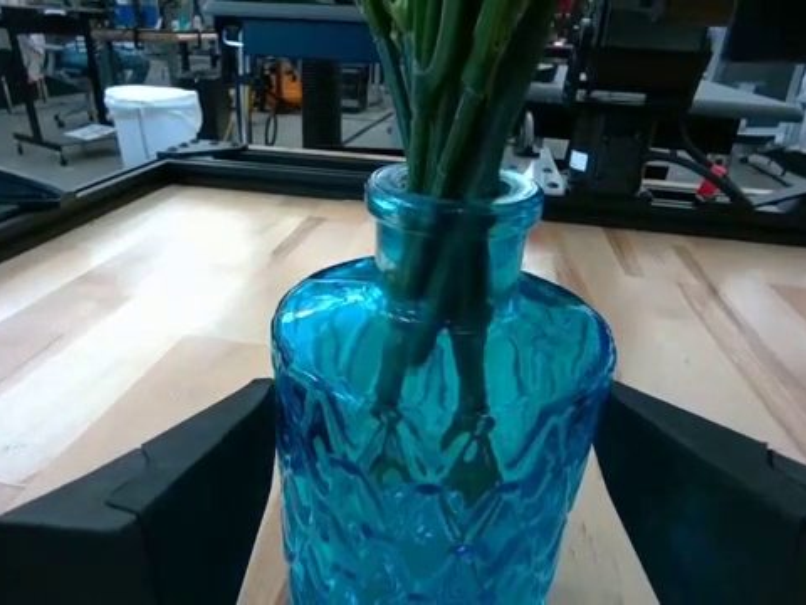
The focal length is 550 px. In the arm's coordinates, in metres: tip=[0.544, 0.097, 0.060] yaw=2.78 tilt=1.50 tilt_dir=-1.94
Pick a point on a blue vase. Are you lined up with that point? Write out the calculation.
Blue vase: pixel (442, 420)
Going straight down, the gripper lands: below the image
Error right in the image ≈ -0.001 m
Error up in the image ≈ -0.022 m (measured in the arm's xy plane; from this camera angle, the point appears above the landing spot)
Image right, in the arm's axes = (cos(yaw), sin(yaw)) = (cos(2.78), sin(2.78)) = (-0.935, 0.354)
Image up, in the arm's axes = (-sin(yaw), cos(yaw)) = (-0.354, -0.935)
Move = error right × image right + error up × image up = -0.001 × (-0.935, 0.354) + (-0.022) × (-0.354, -0.935) = (0.009, 0.020) m
Goal = tip + move = (0.544, 0.097) + (0.009, 0.020) = (0.553, 0.117) m
Distance to move = √(0.009² + 0.020²) = 0.022 m
Lined up (within 0.02 m)? 0.022 ≥ 0.02, so no
